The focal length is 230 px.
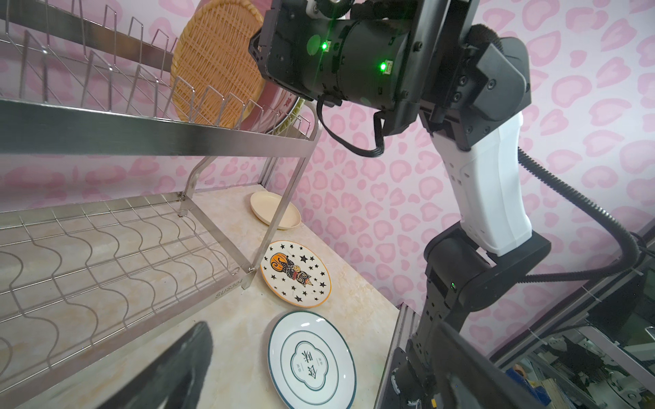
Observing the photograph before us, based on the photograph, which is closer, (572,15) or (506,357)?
(572,15)

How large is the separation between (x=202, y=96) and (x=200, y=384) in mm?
346

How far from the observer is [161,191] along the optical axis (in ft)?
2.193

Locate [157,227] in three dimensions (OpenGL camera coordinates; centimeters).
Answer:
(-38.4, -5.0, -54.6)

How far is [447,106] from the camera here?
0.166 meters

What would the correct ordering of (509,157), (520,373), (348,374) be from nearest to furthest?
(509,157), (348,374), (520,373)

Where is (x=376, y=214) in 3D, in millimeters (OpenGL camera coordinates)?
(210, -35, -839)

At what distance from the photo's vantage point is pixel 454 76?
0.513ft

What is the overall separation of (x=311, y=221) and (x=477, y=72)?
84.0 centimetres

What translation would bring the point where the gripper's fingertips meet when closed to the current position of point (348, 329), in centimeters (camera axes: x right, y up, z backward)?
(7.9, -25.5, -50.6)

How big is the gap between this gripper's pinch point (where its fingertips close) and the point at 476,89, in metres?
0.180

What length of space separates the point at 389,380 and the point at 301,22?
0.640 meters

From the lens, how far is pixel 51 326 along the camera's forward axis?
0.327m

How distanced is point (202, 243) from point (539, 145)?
91.6 cm

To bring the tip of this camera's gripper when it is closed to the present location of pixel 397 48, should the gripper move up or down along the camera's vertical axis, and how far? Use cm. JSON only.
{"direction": "up", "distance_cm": 14.2}

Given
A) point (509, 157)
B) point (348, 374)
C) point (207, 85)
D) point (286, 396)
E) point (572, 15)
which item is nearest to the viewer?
point (509, 157)

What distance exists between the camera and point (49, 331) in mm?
322

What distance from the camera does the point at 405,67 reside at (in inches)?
5.77

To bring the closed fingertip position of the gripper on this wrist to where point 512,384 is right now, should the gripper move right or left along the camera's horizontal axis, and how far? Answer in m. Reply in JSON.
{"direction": "right", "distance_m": 0.053}

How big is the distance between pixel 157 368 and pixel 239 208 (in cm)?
74.2

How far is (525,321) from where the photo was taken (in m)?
0.671

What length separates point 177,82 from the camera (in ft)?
1.141

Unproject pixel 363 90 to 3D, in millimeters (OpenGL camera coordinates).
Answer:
(32, 77, -164)

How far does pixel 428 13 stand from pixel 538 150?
2.317ft

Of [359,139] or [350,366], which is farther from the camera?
[359,139]

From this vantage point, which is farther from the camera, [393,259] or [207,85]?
[393,259]

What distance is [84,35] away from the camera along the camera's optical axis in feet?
0.921
